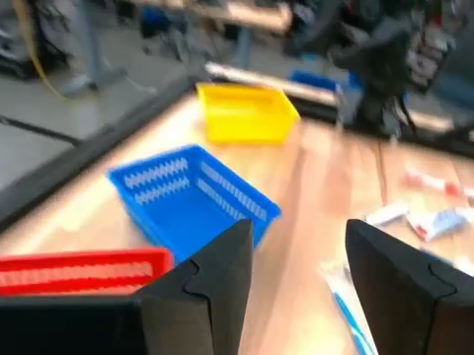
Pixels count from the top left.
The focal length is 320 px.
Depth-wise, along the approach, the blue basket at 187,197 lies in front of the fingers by 10.5 in.
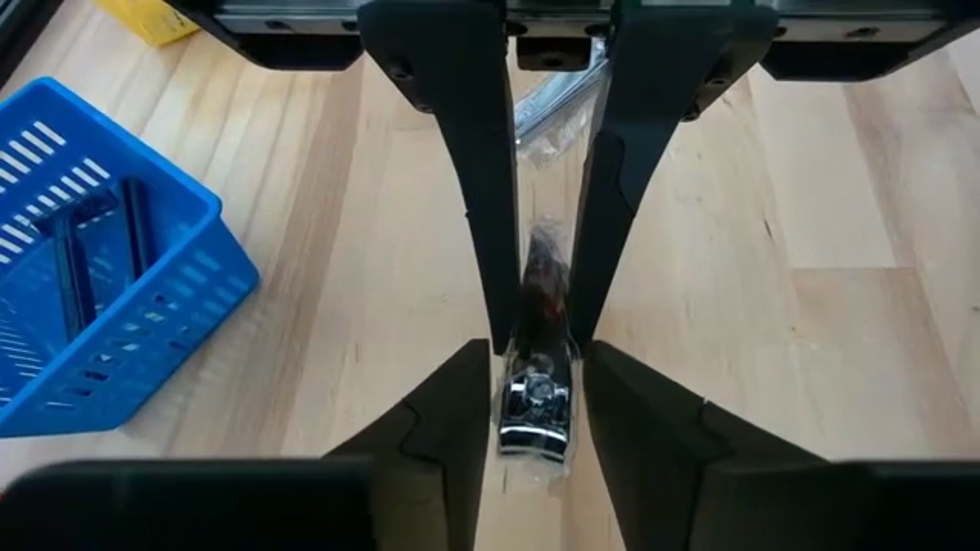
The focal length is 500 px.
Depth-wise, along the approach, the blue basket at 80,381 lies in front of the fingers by 2.2 in.
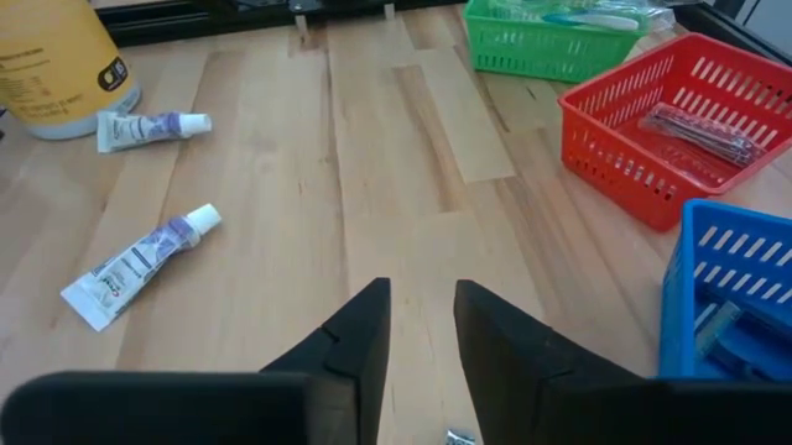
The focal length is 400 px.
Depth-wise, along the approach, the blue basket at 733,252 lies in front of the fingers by 3.9 in.
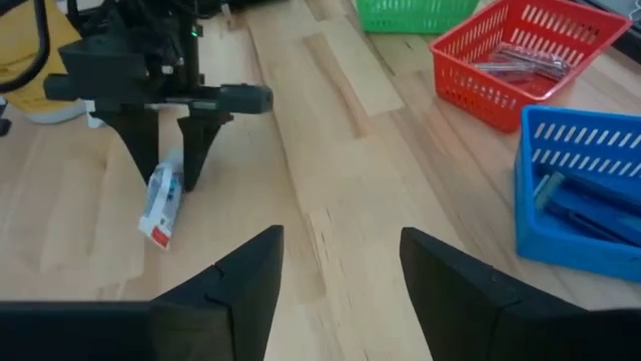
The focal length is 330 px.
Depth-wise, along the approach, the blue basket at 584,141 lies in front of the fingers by 5.9 in.
